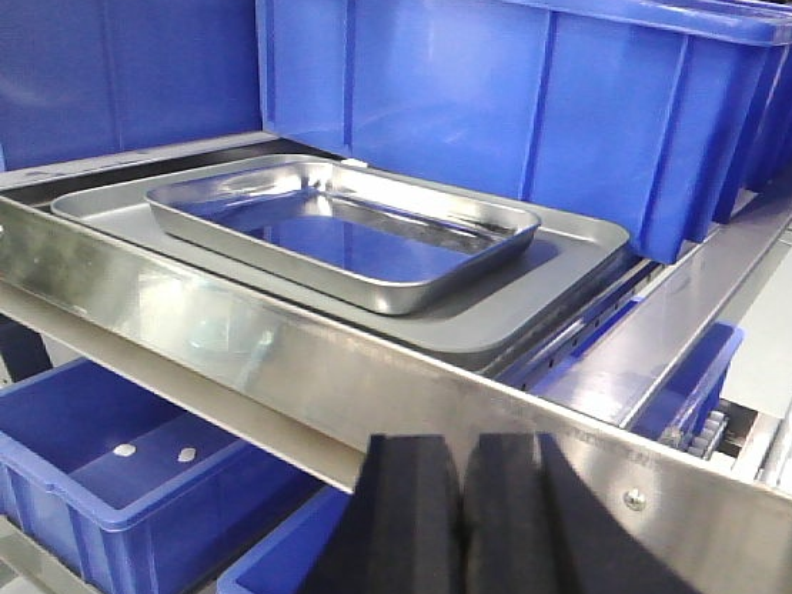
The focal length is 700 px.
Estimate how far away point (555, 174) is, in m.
0.537
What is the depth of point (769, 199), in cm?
59.9
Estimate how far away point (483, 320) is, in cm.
39.3
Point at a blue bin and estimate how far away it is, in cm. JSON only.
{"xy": [144, 523], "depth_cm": 79.0}
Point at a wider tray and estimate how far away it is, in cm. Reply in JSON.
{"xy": [575, 257], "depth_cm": 49.0}
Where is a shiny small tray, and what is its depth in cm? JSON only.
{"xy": [306, 212], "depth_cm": 56.4}
